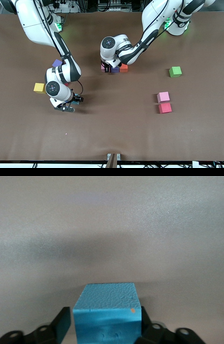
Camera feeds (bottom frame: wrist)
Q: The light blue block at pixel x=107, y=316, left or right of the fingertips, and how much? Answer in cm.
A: Right by 0.6 cm
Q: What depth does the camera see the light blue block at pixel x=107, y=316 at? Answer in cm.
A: Approx. 11.3 cm
